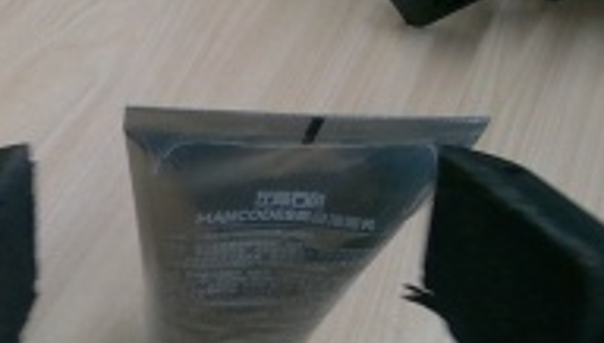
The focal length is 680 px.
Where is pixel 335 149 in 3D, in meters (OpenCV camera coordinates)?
(0.004, -0.003, 0.096)

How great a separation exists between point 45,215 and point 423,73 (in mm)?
187

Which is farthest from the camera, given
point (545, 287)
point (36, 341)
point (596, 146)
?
point (596, 146)

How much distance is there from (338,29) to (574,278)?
0.27m

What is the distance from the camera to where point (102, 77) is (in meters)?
0.29

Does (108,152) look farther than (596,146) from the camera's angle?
No

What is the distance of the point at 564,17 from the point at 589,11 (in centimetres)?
1.7

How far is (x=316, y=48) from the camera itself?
0.33m

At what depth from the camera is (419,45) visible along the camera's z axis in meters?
0.35

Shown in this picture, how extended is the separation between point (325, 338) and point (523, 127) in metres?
0.14

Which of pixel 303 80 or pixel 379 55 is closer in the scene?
pixel 303 80

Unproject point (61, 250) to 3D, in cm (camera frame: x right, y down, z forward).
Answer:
(-8.7, 2.9, 23.8)

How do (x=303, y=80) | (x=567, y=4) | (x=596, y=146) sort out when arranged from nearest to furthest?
1. (x=303, y=80)
2. (x=596, y=146)
3. (x=567, y=4)

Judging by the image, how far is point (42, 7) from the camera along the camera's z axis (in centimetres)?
29.9

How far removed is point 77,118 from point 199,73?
60 millimetres

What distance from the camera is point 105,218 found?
0.821 ft

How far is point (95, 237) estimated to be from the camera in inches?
9.65

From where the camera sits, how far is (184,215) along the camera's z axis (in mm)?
121

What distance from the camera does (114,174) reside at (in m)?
0.26

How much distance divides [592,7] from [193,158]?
34.4cm

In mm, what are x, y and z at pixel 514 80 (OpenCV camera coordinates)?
(98, -44, 347)

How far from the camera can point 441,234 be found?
0.333ft

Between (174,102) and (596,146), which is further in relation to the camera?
(596,146)
